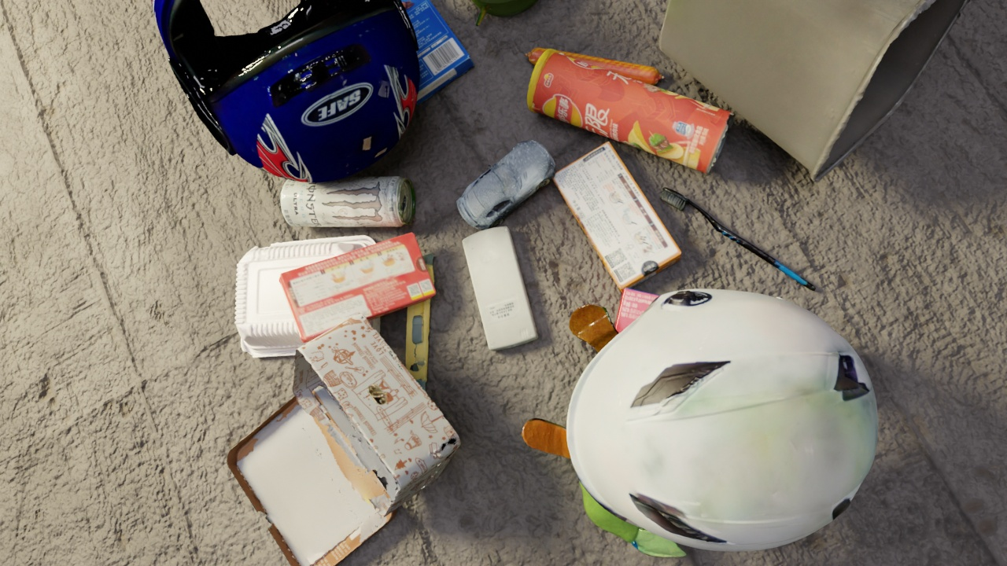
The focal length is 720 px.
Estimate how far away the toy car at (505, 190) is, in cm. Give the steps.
Opposite edges: (464, 220), (547, 150)
Physical size ~ 12.1 cm
Apparent size = sqrt((547 - 464)**2 + (220 - 150)**2) = 109 px
Distance from the camera = focal length * physical size / apparent size = 720 * 12.1 / 109 = 79.9 cm
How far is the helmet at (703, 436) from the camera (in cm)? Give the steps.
Opposite edges: (566, 421), (877, 419)
Physical size ~ 25.5 cm
Apparent size = sqrt((877 - 566)**2 + (421 - 419)**2) = 311 px
Distance from the camera = focal length * physical size / apparent size = 720 * 25.5 / 311 = 59.0 cm
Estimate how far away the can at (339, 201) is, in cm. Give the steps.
Opposite edges: (279, 201), (415, 201)
Physical size ~ 15.7 cm
Apparent size = 415 - 279 = 136 px
Distance from the camera = focal length * physical size / apparent size = 720 * 15.7 / 136 = 83.1 cm
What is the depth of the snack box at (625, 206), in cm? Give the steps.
Opposite edges: (580, 157), (652, 274)
Physical size ~ 15.0 cm
Apparent size = sqrt((652 - 580)**2 + (274 - 157)**2) = 137 px
Distance from the camera = focal length * physical size / apparent size = 720 * 15.0 / 137 = 78.8 cm
